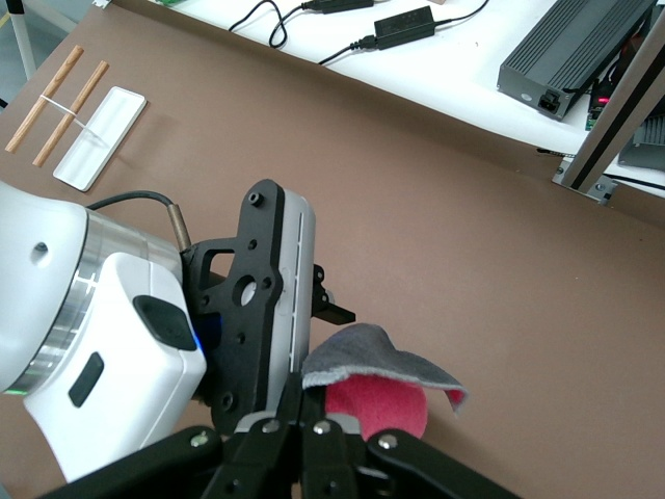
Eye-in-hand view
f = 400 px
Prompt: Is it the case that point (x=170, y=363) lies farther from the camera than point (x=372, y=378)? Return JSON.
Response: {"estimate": false}

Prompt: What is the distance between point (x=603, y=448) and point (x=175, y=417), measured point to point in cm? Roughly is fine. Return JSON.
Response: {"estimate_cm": 55}

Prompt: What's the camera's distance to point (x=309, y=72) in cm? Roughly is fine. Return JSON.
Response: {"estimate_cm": 80}

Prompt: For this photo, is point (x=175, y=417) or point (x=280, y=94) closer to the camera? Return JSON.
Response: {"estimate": "point (x=175, y=417)"}

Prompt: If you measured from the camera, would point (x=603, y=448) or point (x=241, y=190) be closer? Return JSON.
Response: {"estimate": "point (x=603, y=448)"}

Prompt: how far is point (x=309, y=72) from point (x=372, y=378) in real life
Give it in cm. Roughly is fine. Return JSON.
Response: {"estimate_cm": 74}

